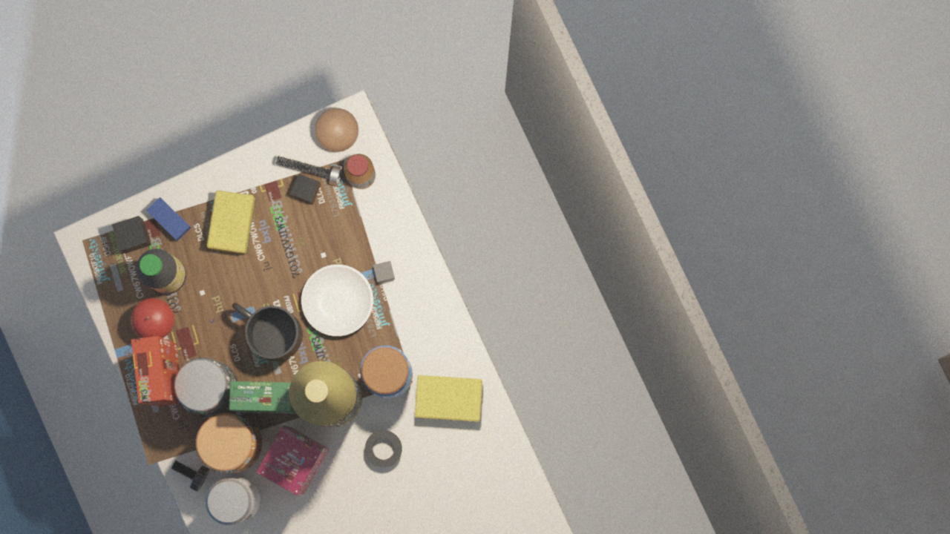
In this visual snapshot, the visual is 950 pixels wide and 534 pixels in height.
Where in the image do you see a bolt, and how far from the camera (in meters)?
[312, 169], 2.910 meters

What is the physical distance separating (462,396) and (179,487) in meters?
0.444

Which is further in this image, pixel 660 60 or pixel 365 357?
pixel 660 60

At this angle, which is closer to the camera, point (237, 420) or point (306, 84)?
point (237, 420)

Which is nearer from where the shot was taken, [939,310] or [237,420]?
[237,420]

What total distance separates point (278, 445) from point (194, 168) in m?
0.459

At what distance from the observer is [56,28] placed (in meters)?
3.594

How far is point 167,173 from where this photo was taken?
356.8 centimetres

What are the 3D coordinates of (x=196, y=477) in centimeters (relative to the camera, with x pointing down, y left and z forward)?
(30.9, 41.0, 284.8)

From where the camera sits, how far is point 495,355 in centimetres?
353.7

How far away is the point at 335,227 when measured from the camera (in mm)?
2922

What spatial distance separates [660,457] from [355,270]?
881 mm

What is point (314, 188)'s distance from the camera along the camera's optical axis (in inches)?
113.94

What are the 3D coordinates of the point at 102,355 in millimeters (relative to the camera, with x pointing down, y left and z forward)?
(162, 679, 3535)

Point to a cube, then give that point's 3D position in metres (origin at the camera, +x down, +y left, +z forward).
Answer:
[384,271], at (0.007, 0.136, 2.889)

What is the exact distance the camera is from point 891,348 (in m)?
3.541

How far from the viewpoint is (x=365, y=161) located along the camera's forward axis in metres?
2.830

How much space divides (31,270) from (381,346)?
1.024 meters

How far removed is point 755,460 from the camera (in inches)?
102.42
